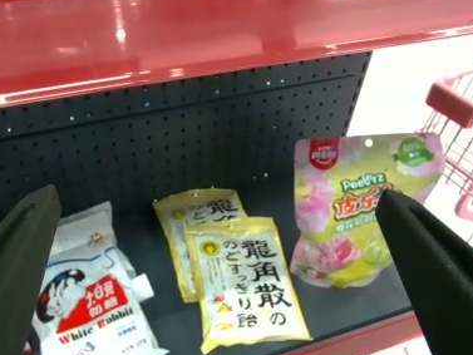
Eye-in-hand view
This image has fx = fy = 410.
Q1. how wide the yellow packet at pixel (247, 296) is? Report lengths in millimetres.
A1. 120

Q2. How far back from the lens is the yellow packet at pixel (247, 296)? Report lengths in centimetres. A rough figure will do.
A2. 51

